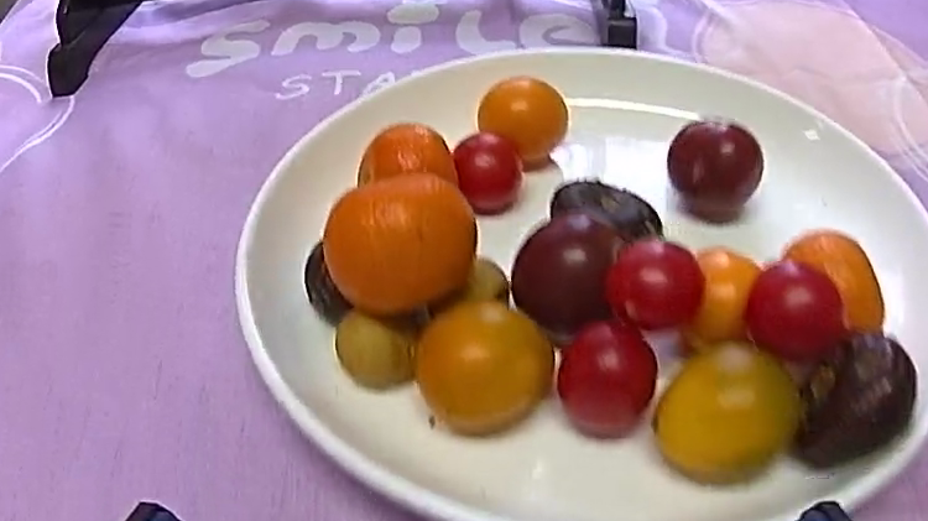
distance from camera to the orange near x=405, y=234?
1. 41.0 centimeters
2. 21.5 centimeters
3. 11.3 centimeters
2.
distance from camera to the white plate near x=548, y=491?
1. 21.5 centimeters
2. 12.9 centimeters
1.
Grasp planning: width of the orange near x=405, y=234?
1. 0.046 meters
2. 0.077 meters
1.
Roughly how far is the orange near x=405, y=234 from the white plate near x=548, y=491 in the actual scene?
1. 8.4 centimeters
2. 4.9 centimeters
1.
